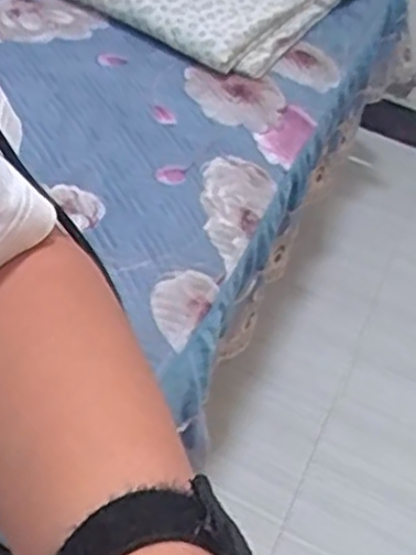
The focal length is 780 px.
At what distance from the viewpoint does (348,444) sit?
4.213 ft

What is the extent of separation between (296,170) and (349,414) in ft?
1.623

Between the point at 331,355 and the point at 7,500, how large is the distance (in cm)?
111.5

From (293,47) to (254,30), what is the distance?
7.6 cm

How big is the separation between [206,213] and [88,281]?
1.676ft

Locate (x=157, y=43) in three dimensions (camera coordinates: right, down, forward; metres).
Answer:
(-0.065, -0.301, 0.995)

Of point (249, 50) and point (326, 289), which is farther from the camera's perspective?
point (326, 289)

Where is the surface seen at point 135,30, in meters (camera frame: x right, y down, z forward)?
(-0.094, -0.324, 1.009)

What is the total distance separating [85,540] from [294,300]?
122.7 cm

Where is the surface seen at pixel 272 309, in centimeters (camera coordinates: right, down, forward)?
(11.7, 5.9, 143.3)

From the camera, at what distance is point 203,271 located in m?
0.783

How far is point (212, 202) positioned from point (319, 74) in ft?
1.067

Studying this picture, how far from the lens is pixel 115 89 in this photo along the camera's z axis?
0.906 m

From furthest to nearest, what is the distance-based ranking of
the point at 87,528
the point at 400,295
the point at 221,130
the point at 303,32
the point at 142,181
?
the point at 400,295 → the point at 303,32 → the point at 221,130 → the point at 142,181 → the point at 87,528

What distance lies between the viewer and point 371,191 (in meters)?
1.579

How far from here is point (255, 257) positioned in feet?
2.894

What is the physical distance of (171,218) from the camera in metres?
0.800

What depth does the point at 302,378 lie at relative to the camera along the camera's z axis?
53.22 inches

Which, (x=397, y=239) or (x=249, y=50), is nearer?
(x=249, y=50)

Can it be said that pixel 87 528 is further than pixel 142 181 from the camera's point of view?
No

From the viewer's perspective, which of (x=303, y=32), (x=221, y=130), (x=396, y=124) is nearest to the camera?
(x=221, y=130)

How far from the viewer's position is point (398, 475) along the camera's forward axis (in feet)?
4.071

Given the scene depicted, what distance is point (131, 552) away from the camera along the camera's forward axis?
199 mm
